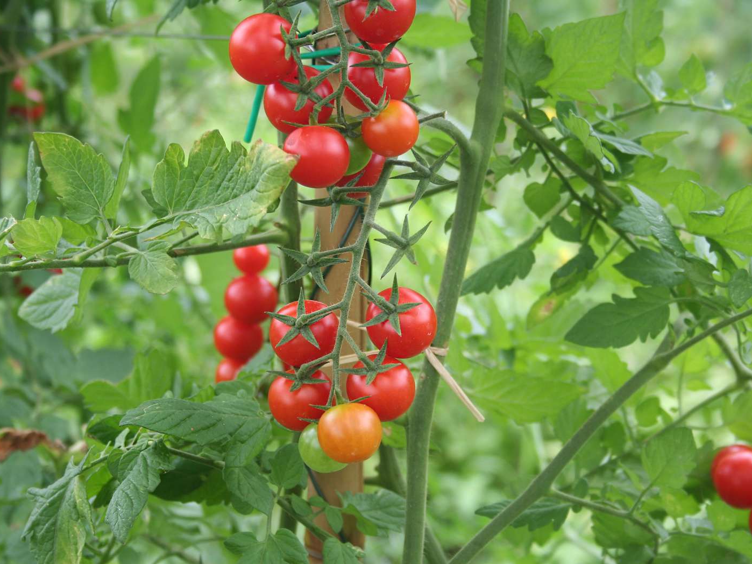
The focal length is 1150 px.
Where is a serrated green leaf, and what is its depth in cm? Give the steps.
Location: (198, 418)
Opposite edges: (123, 416), (267, 420)
Apparent size = √((267 - 123)² + (420 - 416)²) = 144 px
True size ≈ 6.0 cm
Distance = focal length × true size / apparent size = 1150 × 6.0 / 144 = 47.9 cm
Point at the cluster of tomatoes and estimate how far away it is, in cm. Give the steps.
Location: (366, 395)
Opposite edges: (299, 446), (420, 295)
Apparent size = √((420 - 299)² + (446 - 295)²) = 193 px
True size ≈ 7.7 cm
Distance = focal length × true size / apparent size = 1150 × 7.7 / 193 = 45.9 cm
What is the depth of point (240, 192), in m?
0.445
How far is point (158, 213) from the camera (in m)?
0.469
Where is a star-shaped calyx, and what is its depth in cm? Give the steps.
Location: (311, 263)
Opposite edges: (282, 283), (345, 260)
Apparent size = √((345 - 282)² + (283 - 260)²) = 67 px
True size ≈ 2.6 cm
Distance = focal length × true size / apparent size = 1150 × 2.6 / 67 = 44.6 cm
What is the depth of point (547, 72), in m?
0.547
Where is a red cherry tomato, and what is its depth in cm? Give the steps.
Location: (298, 342)
Opposite edges: (274, 347), (337, 322)
Apparent size = √((337 - 274)² + (347 - 322)²) = 68 px
True size ≈ 2.8 cm
Distance = focal length × true size / apparent size = 1150 × 2.8 / 68 = 47.4 cm
